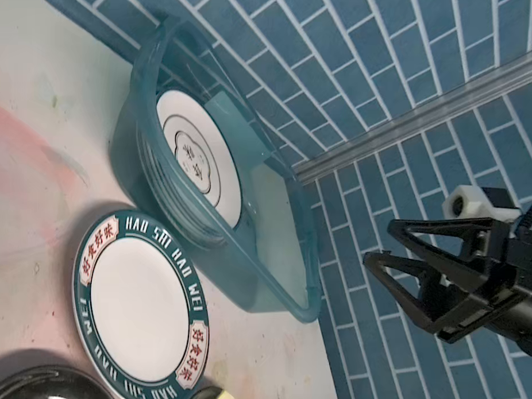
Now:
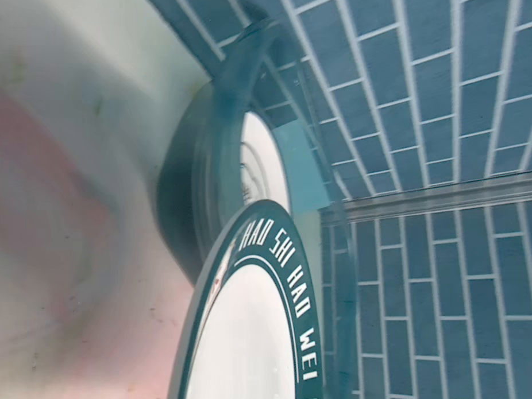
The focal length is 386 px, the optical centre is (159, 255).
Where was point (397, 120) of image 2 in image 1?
[312, 75]
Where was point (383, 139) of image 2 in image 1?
[309, 95]
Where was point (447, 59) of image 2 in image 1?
[326, 14]
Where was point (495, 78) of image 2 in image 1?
[372, 20]
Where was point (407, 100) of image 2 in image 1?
[312, 56]
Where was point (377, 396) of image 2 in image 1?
[369, 323]
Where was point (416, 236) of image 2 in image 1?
[371, 175]
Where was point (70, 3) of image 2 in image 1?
[22, 36]
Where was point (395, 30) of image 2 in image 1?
[275, 2]
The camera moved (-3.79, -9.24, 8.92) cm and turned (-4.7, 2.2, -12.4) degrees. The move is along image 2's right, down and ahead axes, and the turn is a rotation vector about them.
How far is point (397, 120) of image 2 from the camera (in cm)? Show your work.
Match in image 1: (312, 75)
Lens distortion: small, but non-square pixels can throw off triangulation
Depth: about 50.7 cm
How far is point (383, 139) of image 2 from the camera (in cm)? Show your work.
Match in image 1: (309, 95)
Lens distortion: small, but non-square pixels can throw off triangulation
Depth: about 55.2 cm
